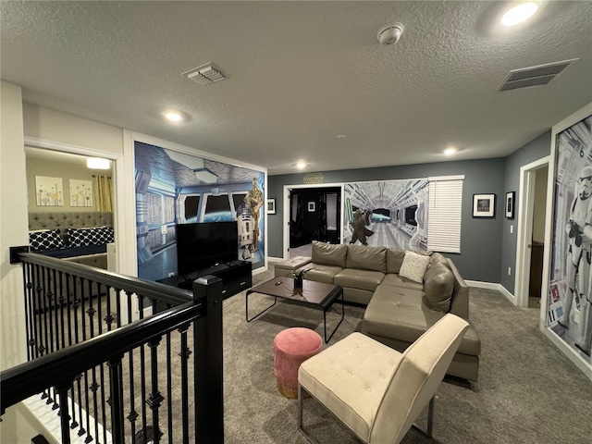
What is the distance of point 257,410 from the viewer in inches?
70.8

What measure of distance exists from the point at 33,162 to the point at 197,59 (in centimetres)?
561

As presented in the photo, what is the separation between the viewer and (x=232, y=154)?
444cm

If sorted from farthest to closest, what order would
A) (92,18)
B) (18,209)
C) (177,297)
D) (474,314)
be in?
(474,314) > (18,209) > (92,18) > (177,297)

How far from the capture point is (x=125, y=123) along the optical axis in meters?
2.84

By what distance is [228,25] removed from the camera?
4.35 ft

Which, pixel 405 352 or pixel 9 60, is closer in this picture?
pixel 405 352

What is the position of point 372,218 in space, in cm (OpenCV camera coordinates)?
(179, -8, 562)

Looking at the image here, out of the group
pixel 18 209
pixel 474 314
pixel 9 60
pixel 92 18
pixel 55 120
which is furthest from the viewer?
pixel 474 314

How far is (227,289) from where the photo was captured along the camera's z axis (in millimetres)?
3955

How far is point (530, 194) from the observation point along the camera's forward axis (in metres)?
3.60

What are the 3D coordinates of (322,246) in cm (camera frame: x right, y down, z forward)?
(50, 46, 455)

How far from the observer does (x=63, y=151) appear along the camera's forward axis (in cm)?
257

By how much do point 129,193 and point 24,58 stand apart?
169cm

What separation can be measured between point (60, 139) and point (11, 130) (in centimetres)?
60

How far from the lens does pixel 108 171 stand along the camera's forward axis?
577 centimetres

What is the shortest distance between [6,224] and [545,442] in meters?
4.22

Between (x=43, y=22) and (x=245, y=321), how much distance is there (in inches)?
122

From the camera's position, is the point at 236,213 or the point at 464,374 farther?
the point at 236,213

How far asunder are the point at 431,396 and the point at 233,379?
5.11 ft

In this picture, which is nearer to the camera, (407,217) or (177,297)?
(177,297)

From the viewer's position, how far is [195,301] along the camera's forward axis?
928 mm

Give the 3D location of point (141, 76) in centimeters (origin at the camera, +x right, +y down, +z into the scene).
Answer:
(-118, -111, 183)
